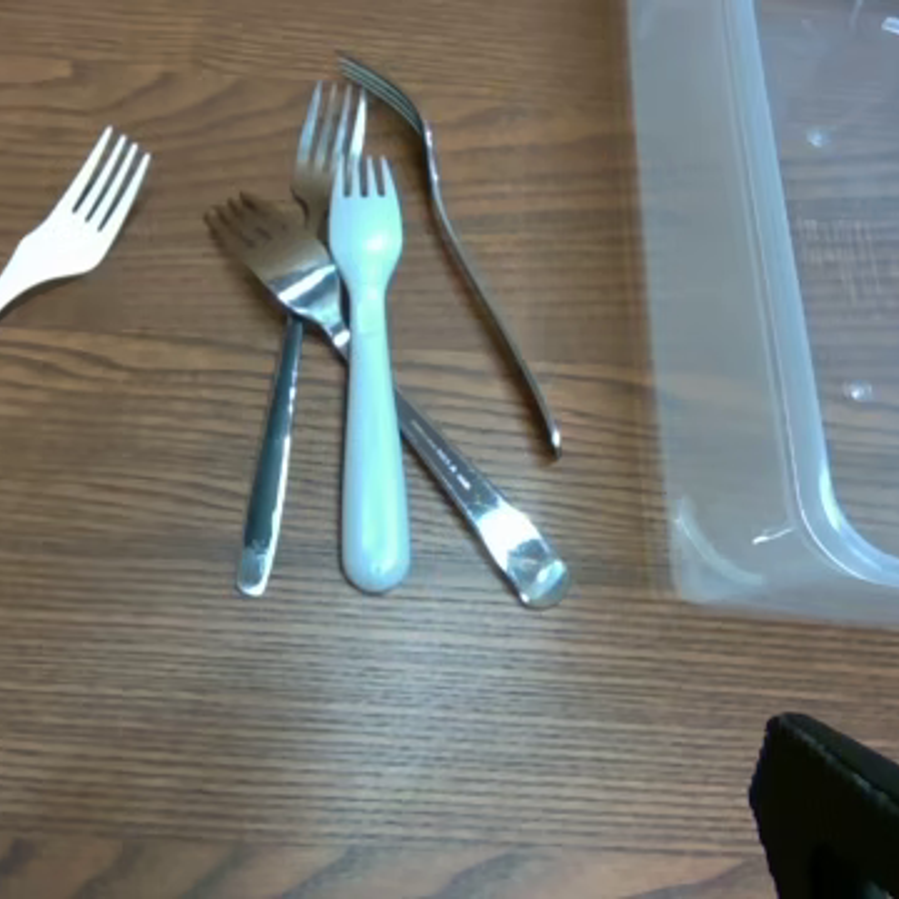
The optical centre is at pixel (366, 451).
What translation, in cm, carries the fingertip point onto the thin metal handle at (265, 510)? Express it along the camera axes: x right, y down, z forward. -3.1, -1.4, 17.3
